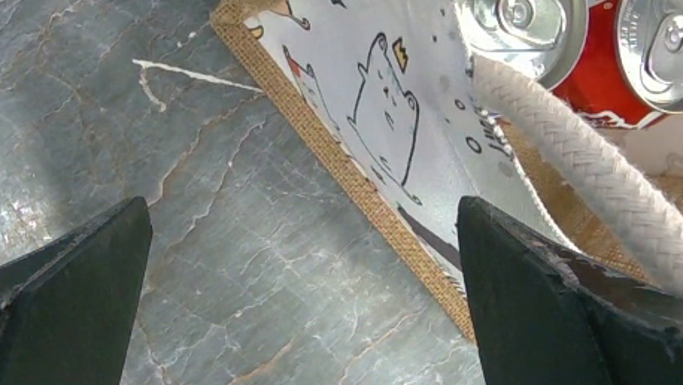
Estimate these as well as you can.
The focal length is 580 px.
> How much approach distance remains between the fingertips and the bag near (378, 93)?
About 39 millimeters along the axis.
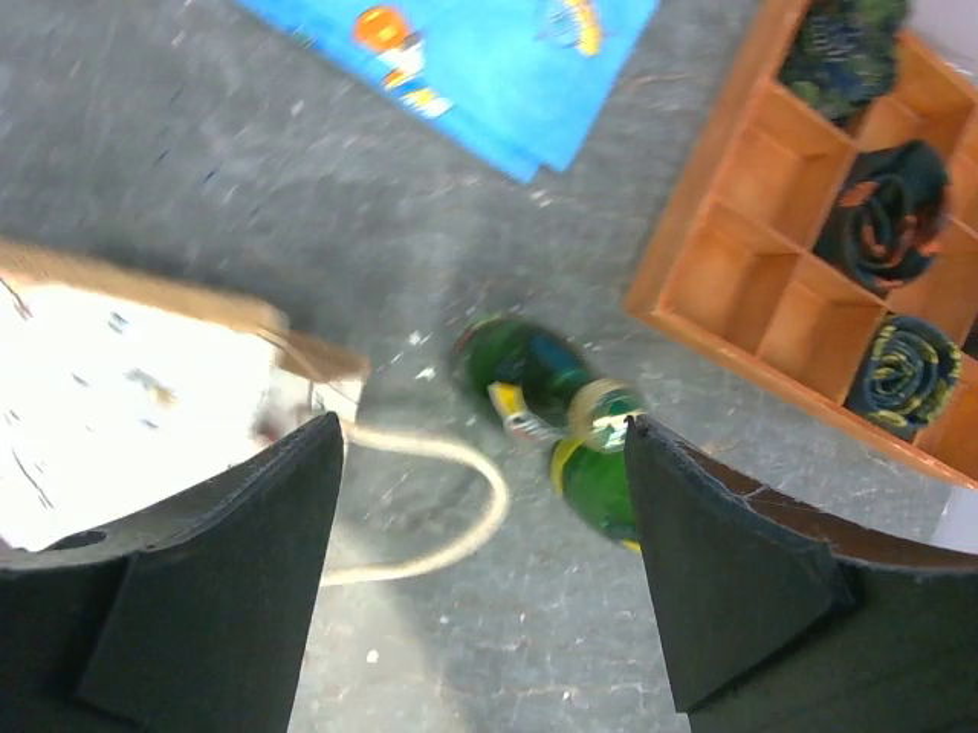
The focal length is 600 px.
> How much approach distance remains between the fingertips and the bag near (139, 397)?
About 48 millimeters along the axis.
